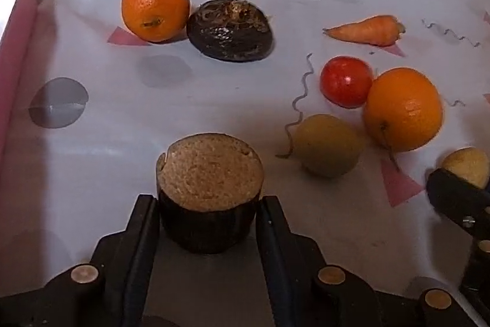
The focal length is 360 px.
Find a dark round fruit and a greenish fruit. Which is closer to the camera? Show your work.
Dark round fruit: pixel (229, 29), depth: about 18.8 cm
Greenish fruit: pixel (326, 145), depth: about 13.7 cm
Comparison: 13.7 < 18.8
Closer to the camera: greenish fruit
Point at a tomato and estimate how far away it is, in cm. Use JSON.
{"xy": [346, 81], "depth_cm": 17.1}
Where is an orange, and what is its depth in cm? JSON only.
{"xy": [155, 7], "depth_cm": 18.6}
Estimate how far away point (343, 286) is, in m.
0.071
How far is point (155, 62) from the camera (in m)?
0.190
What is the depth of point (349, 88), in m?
0.171
